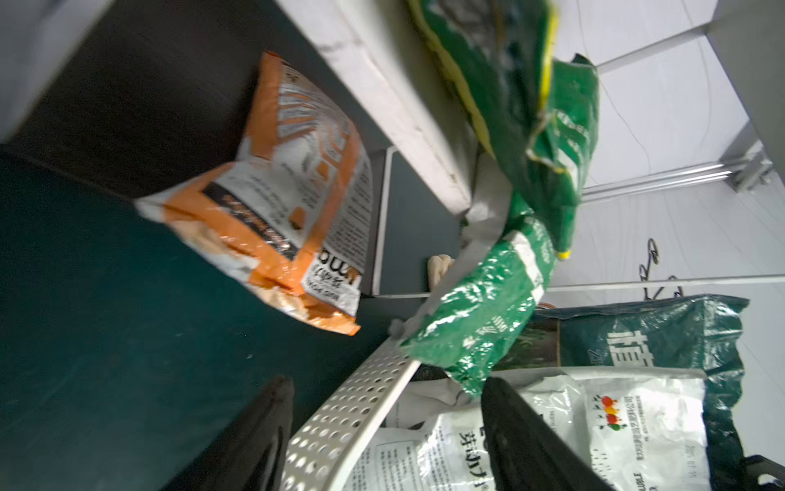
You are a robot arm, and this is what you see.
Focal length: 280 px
1. sideways and vertical correction to aim the gripper at the white perforated basket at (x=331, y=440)? Round it. Say it as you would aloud.
left by four centimetres and down by eleven centimetres
2. The green bag at (x=685, y=331) is on the left or the right of the end effector?
right
3. how far in front of the tool tip is the white perforated basket, along the approach
Round it. Say it as you would aloud.
five centimetres
